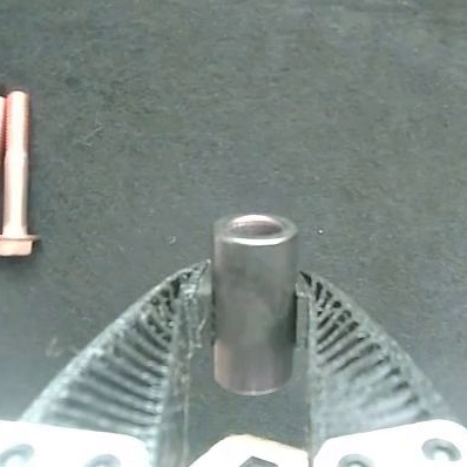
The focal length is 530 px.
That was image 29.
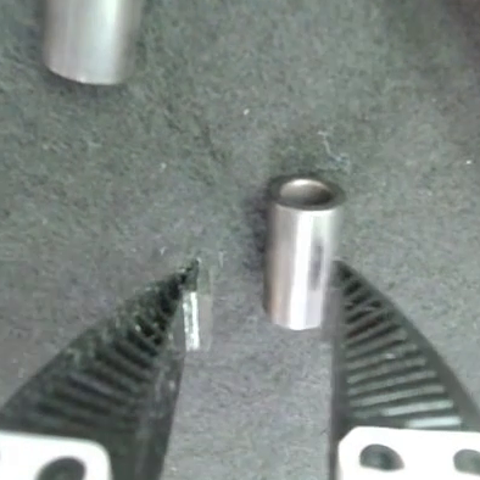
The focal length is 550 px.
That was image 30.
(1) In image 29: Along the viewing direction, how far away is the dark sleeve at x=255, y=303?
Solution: 4.7 inches.
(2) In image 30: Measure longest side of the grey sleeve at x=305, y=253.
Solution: 1.6 inches.
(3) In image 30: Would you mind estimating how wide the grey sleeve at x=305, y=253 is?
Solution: 0.7 inches.
